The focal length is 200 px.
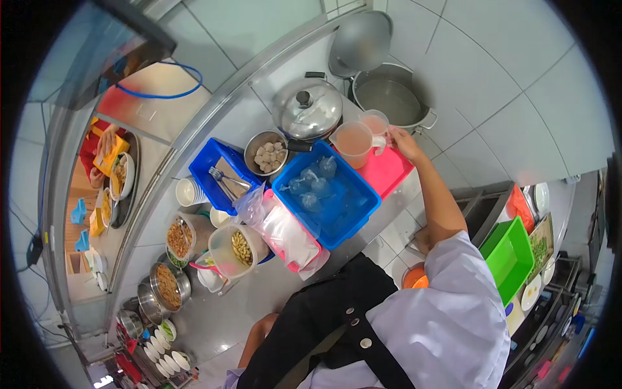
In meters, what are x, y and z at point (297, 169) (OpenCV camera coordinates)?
(-0.066, -0.114, 0.699)

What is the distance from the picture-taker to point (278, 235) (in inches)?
25.87

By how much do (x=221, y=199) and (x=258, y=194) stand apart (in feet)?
0.43

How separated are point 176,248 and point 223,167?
1.215ft

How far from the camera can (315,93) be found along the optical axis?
62.5 cm

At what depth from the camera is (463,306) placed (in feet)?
0.59

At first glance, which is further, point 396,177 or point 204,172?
point 396,177

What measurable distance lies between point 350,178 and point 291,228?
270 millimetres

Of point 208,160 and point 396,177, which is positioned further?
point 396,177

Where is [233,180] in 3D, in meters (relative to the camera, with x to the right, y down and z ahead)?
(-0.292, -0.076, 0.661)

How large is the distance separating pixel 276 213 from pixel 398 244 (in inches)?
45.48

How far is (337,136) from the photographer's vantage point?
0.58 m

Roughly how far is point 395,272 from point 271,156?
130.7 centimetres

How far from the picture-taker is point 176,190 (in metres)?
0.57

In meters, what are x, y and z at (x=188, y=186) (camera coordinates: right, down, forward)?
(-0.452, -0.056, 0.604)

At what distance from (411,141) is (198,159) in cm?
67.9

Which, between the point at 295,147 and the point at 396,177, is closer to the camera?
the point at 295,147

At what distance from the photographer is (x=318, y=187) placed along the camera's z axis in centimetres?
66.4

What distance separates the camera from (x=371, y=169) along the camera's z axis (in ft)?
2.35

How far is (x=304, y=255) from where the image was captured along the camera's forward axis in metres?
0.64

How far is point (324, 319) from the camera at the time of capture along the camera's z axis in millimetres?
301
